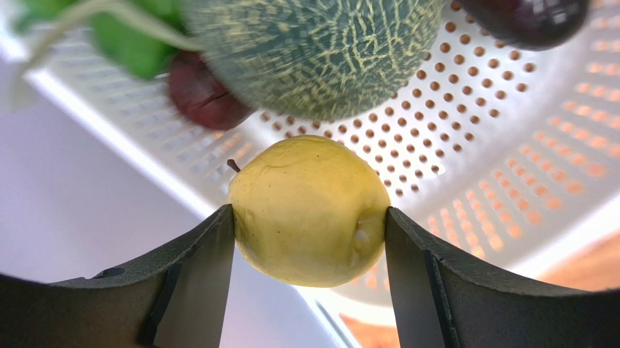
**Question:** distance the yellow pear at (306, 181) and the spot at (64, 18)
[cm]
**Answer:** Around 15 cm.

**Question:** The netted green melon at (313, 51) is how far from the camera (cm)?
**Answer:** Around 11 cm.

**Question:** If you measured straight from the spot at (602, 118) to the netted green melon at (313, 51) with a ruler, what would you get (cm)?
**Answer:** Around 15 cm.

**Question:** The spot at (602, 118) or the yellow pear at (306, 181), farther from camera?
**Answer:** The spot at (602, 118).

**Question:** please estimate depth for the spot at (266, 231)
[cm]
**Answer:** Around 13 cm.

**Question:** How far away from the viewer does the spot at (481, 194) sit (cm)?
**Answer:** Around 21 cm.

